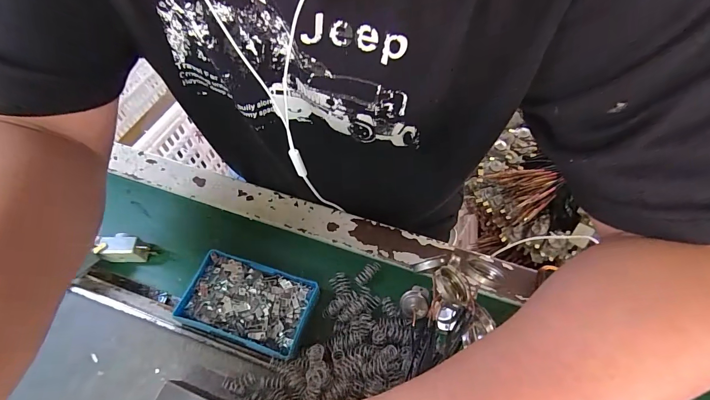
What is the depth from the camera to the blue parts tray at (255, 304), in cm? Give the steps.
Opposite edges: (191, 280), (305, 323)
True size across the view: about 11.5 cm
Size in pixels = sqrt((305 - 191)^2 + (323 - 280)^2) = 122 px
Focal length: about 350 px
Depth = focal length * true size / size in pixels = 350 * 11.5 / 122 = 33.0 cm
